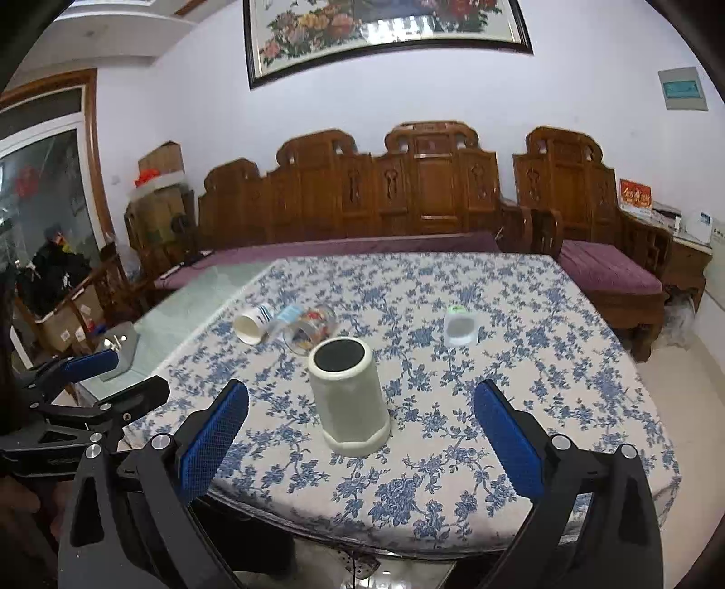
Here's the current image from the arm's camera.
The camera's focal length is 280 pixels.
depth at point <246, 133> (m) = 1.56
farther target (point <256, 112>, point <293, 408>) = point <256, 112>
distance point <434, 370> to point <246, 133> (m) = 1.95
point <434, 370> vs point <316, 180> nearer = point <434, 370>
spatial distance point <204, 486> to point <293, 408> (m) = 0.34
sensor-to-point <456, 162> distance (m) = 1.31
